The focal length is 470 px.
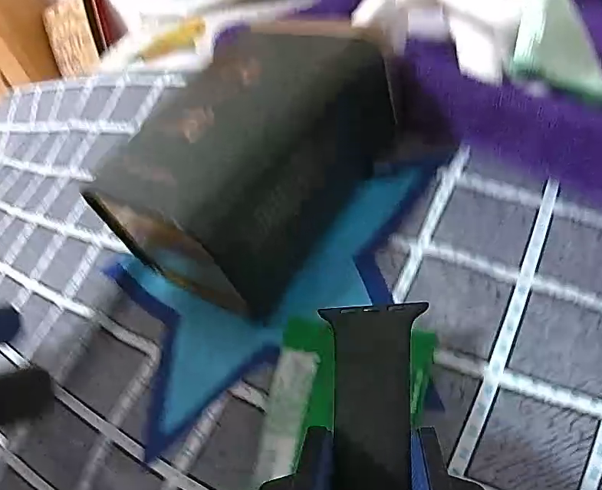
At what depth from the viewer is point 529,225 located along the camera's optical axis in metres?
0.174

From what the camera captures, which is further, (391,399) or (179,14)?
(179,14)

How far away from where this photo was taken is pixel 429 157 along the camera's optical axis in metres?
0.208

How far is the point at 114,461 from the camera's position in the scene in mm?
162

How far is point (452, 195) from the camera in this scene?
0.631ft

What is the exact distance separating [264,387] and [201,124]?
0.324 feet

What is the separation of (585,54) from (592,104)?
0.026 metres

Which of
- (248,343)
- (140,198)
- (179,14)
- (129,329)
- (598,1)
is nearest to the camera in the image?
(140,198)

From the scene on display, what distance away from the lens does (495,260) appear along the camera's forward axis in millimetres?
169

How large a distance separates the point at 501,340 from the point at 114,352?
0.161 meters

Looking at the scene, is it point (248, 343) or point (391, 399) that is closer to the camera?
point (391, 399)

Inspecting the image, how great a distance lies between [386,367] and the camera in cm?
12.5

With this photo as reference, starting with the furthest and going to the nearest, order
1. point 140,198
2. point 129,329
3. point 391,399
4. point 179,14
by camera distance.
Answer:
point 179,14 → point 129,329 → point 140,198 → point 391,399

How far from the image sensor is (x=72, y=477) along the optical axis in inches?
6.42

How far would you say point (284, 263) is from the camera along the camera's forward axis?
0.178m

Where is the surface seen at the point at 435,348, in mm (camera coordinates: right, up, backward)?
(46, -35, -155)

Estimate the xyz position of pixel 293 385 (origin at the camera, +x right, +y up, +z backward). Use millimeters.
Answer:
(-3, -49, -161)

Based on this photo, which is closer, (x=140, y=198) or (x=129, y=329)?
(x=140, y=198)

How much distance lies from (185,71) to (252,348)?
0.711ft

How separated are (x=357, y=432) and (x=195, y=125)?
122mm

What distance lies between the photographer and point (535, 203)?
0.587 ft

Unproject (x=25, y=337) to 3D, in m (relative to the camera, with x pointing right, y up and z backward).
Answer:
(-0.151, -0.043, -0.221)

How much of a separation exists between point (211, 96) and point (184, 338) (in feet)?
0.324
